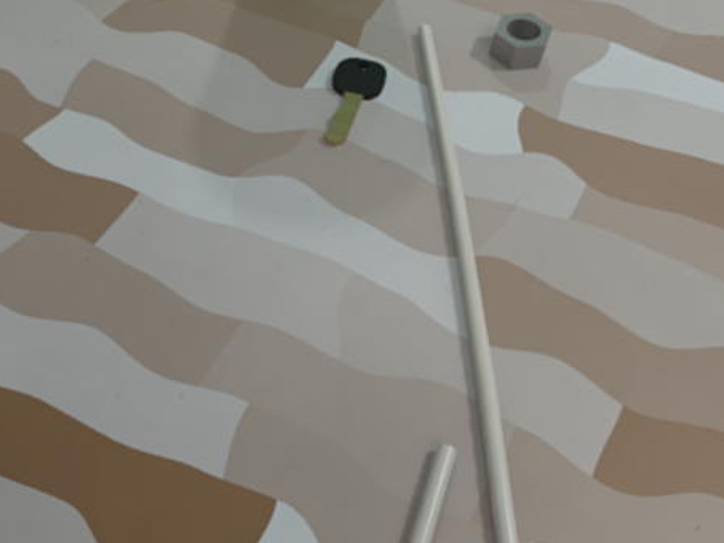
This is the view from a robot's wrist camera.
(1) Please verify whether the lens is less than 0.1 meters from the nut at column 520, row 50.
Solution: No
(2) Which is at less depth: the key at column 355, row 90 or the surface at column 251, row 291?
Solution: The surface at column 251, row 291
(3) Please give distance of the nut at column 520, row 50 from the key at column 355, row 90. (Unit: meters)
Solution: 0.062 meters
